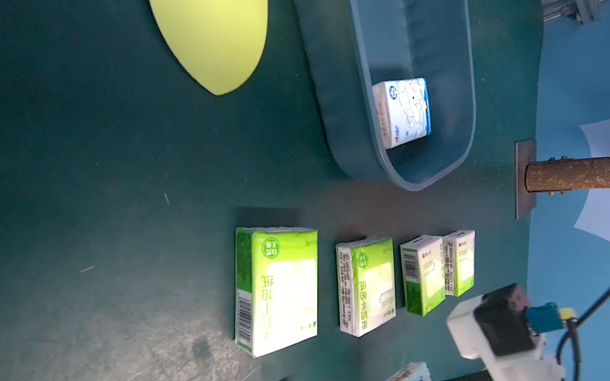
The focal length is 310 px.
1. How much distance separates the camera from the blue-grey storage box at (x=463, y=41)? Reply in plain English.
Somewhere near 273 millimeters.
2. the spot at (x=258, y=70) vs the spot at (x=267, y=315), which is further away
Reply in plain English.
the spot at (x=258, y=70)
3. So how much further back is the spot at (x=419, y=8) than the yellow-green trowel at (x=210, y=4), then? Reply in plain English.
About 97 millimeters.
